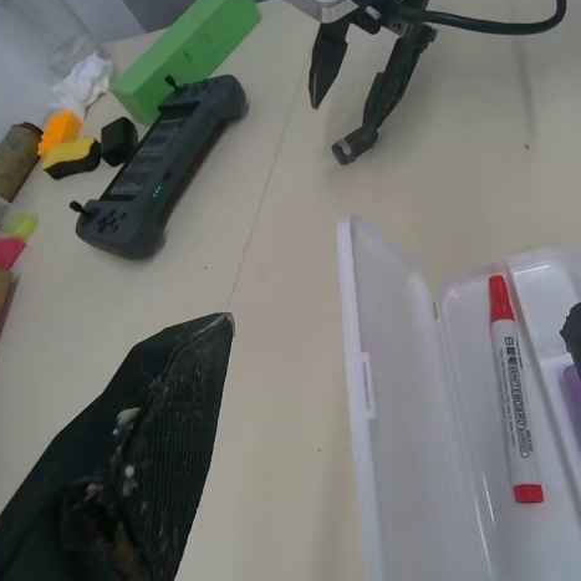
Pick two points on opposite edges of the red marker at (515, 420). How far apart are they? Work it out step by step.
Real size ~ 13.2 cm
Endpoints: (493, 276), (529, 503)
Size in the image = sqrt((529 - 493)**2 + (503 - 276)**2) = 230 px
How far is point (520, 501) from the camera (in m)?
0.243
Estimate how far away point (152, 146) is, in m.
0.504
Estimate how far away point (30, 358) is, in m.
0.445
